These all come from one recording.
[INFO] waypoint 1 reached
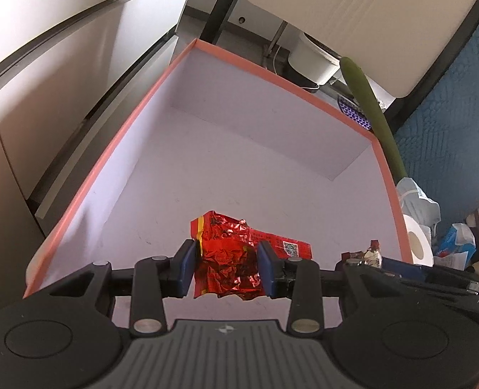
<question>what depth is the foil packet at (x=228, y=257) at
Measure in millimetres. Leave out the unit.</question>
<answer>144</answer>
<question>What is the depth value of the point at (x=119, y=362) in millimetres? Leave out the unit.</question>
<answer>47</answer>
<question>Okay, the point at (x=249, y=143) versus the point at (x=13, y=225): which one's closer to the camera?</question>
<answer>point at (x=13, y=225)</answer>
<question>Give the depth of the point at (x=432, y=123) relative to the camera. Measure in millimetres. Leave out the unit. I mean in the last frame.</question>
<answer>348</answer>
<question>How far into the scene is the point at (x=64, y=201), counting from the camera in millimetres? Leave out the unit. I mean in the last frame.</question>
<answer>393</answer>
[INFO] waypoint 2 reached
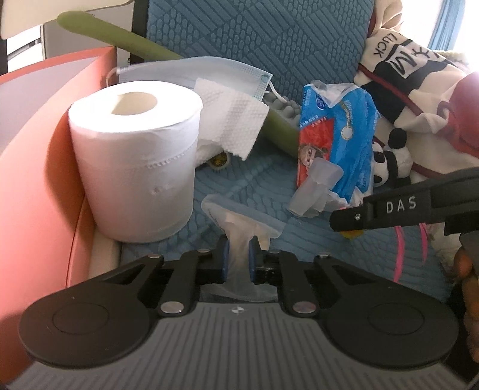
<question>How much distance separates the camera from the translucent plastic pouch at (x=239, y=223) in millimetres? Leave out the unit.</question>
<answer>157</answer>
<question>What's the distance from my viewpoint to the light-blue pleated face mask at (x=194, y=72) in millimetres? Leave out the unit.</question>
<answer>223</answer>
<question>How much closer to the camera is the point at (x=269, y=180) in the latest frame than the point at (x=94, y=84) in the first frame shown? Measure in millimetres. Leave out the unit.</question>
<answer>124</answer>
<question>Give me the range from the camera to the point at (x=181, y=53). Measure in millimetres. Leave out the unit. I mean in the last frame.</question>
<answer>260</answer>
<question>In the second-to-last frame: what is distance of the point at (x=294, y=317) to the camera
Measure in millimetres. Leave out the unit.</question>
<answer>67</answer>
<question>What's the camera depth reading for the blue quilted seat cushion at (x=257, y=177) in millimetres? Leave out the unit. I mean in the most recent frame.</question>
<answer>256</answer>
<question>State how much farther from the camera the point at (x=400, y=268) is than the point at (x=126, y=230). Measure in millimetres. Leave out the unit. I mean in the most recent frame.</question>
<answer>39</answer>
